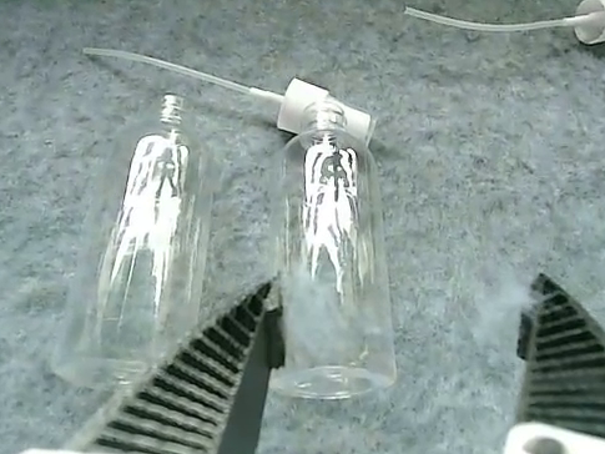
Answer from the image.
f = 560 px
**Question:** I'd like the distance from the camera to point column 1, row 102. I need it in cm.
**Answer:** 25.6 centimeters.

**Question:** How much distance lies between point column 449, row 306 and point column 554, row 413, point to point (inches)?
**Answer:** 5.0 inches.

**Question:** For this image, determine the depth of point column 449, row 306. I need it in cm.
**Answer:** 21.3 centimeters.

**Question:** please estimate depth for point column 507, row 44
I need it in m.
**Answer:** 0.288 meters.

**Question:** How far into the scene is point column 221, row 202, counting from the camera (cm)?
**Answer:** 23.3 centimeters.

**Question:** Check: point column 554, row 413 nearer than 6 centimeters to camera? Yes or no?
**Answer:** No.

